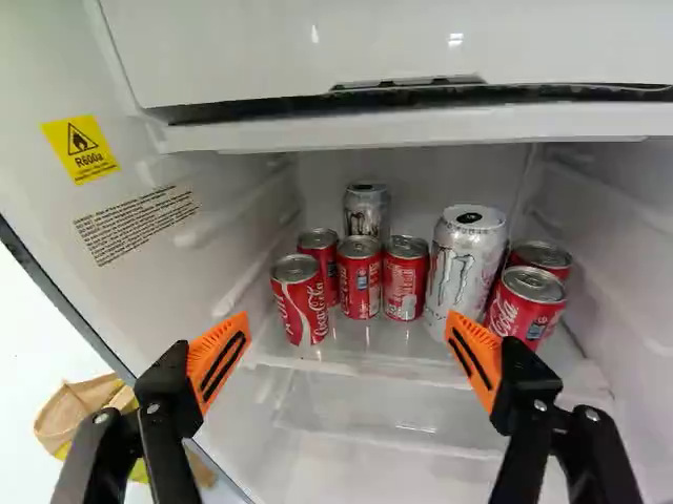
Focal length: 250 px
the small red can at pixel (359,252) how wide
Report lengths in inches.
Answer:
1.9 in
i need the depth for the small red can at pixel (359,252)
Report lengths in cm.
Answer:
29.3 cm
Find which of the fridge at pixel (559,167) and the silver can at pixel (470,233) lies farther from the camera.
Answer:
the fridge
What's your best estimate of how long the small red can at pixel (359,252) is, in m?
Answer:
0.109 m
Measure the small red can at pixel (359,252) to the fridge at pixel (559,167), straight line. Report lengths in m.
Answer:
0.285 m
